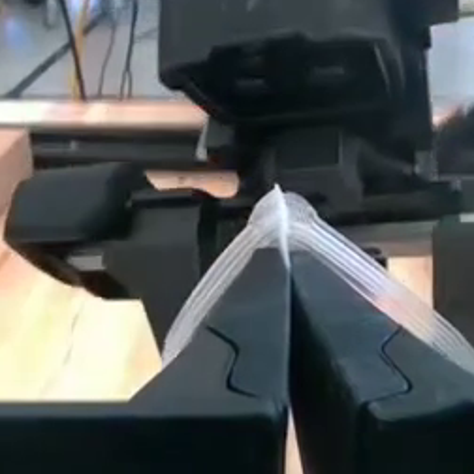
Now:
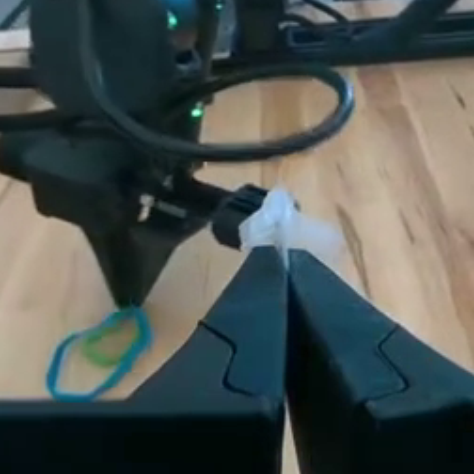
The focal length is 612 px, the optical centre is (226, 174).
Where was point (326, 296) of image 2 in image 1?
on the gripper
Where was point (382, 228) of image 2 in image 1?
hidden
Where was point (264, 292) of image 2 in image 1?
on the gripper
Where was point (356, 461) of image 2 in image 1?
on the gripper
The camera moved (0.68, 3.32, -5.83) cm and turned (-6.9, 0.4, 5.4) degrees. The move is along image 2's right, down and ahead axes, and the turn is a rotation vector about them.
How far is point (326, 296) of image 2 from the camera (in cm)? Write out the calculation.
Same point in image 1: it moves with the camera, so can't triangulate
Estimated depth ≈ 8.2 cm
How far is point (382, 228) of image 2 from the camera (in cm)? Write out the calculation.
Same point in image 1: hidden, so can't triangulate
Estimated depth ≈ 42.8 cm
